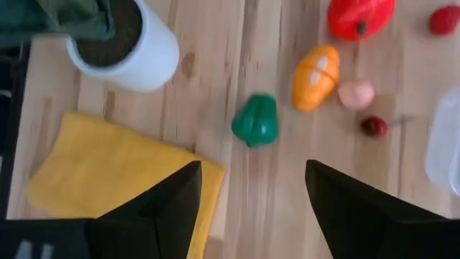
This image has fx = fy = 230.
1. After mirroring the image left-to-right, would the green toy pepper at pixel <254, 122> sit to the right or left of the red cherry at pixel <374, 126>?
right
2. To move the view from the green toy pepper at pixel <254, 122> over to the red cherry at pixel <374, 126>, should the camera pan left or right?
right
